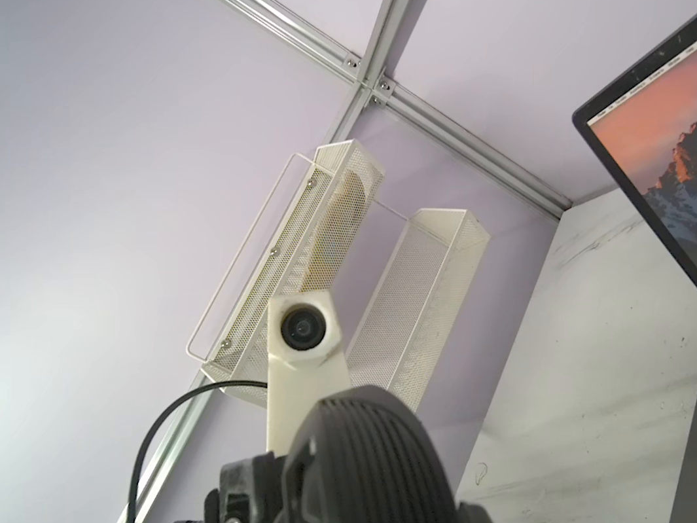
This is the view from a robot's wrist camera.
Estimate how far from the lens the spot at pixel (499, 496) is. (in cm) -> 53.4 cm
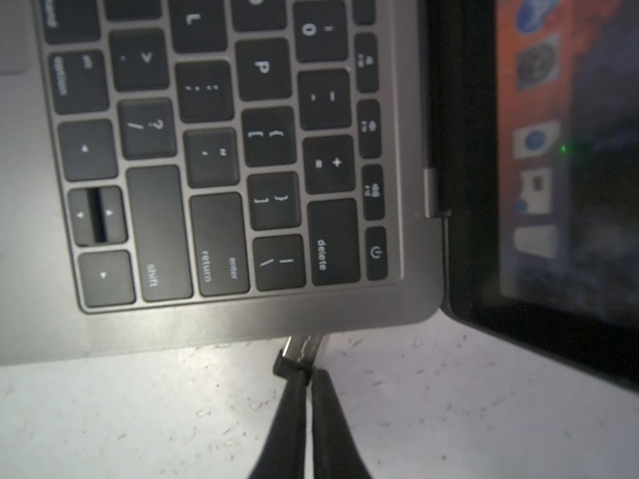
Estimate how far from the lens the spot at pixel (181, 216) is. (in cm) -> 8.5 cm
